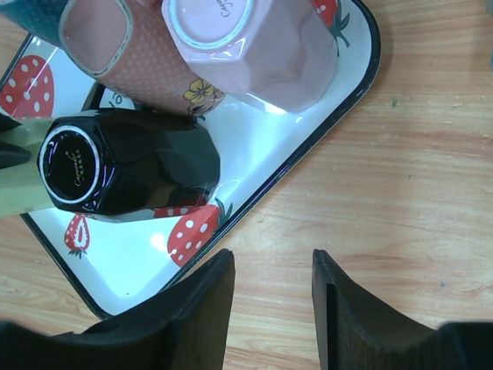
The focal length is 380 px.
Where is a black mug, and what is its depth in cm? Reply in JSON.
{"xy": [130, 163], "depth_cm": 23.0}
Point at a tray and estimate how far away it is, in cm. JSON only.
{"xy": [151, 261], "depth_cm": 34.9}
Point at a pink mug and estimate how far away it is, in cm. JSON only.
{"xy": [256, 40], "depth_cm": 18.3}
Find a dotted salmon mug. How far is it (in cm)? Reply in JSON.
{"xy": [116, 44], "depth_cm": 21.4}
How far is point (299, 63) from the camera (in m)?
0.218
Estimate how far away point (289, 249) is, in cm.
30.9
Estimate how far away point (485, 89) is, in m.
0.251
